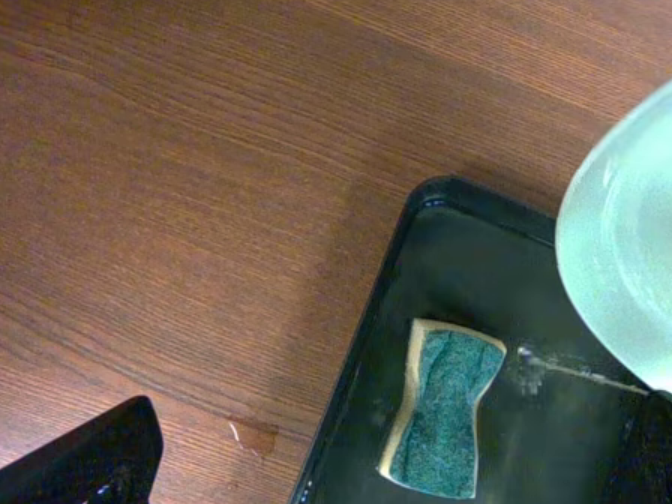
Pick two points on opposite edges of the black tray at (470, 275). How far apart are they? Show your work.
Real size: about 18.0 cm
Edges: (354, 340), (619, 443)
Size in the image = sqrt((619 - 354)^2 + (443 - 340)^2) = 284 px
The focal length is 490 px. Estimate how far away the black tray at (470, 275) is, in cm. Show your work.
Depth = focal length * real size / size in the image = 490 * 18.0 / 284 = 31.1 cm
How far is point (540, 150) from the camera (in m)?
0.331
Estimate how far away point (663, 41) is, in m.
0.348
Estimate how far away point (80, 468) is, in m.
0.072
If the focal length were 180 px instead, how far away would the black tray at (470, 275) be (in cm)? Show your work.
Depth = focal length * real size / size in the image = 180 * 18.0 / 284 = 11.4 cm
